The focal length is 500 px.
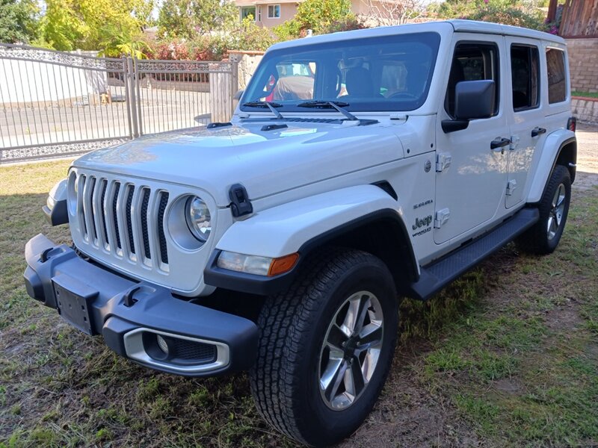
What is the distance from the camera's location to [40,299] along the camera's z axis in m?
2.58

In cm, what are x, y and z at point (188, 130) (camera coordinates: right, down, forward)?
(-73, -62, 332)

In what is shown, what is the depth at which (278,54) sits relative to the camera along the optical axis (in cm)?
390

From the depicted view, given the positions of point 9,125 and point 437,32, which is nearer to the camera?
point 437,32

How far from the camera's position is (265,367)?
6.84 feet

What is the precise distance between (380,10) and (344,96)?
19.2 metres

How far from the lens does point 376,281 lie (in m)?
2.40

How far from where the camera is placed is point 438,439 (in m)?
2.46

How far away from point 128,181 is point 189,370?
914mm

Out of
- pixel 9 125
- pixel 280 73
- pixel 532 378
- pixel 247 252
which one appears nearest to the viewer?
pixel 247 252

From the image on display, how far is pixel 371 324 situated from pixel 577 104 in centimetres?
1561

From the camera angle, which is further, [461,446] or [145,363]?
[461,446]

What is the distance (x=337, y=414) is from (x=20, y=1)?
36596 mm

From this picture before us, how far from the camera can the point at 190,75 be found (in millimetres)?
10969

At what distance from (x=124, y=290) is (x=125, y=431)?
0.81m

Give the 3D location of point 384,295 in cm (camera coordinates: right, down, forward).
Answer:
(43, 36, 250)

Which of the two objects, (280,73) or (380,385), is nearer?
(380,385)

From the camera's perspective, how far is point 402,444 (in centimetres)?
244

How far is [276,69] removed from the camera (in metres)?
3.86

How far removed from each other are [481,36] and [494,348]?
6.92ft

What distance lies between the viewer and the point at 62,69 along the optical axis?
9.64 m

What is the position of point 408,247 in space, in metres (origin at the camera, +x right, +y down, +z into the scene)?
(0.57, 0.12, 2.61)

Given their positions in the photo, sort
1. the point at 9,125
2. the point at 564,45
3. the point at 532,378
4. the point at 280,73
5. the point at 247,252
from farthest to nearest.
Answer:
the point at 9,125 → the point at 564,45 → the point at 280,73 → the point at 532,378 → the point at 247,252
